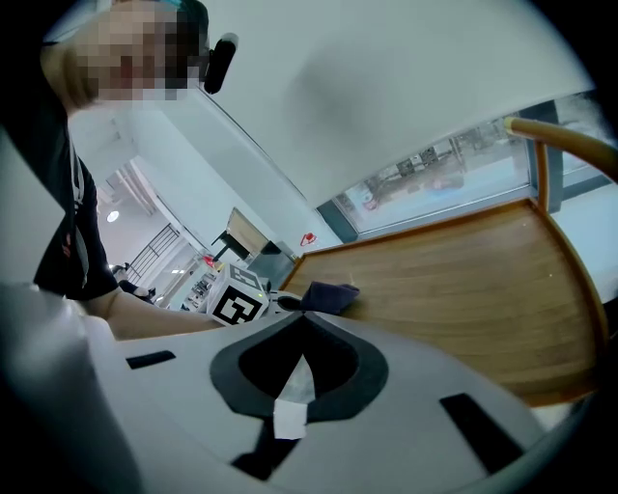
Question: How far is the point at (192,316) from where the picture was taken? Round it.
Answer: Depth: 0.18 m.

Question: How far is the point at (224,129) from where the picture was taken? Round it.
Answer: Depth: 0.51 m.

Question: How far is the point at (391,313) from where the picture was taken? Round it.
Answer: Depth: 0.19 m.

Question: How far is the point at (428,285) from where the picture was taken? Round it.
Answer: Depth: 0.18 m.

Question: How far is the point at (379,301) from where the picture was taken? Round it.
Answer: Depth: 0.23 m.

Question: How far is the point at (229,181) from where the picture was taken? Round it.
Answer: Depth: 0.50 m.

